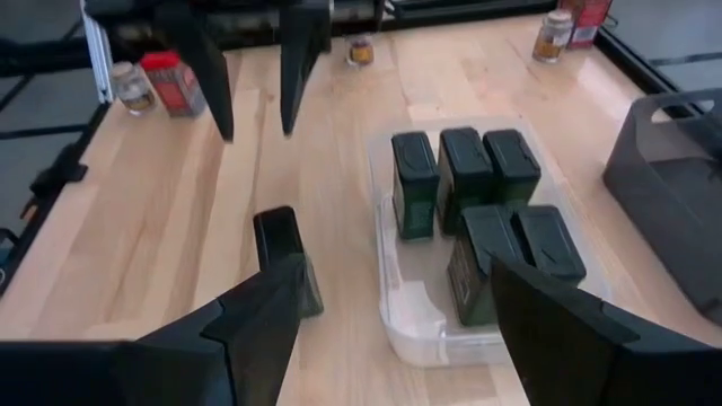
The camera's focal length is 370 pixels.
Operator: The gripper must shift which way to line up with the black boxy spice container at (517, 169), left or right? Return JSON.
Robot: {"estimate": "right"}
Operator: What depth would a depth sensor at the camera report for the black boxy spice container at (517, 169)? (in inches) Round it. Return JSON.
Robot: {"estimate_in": 11}
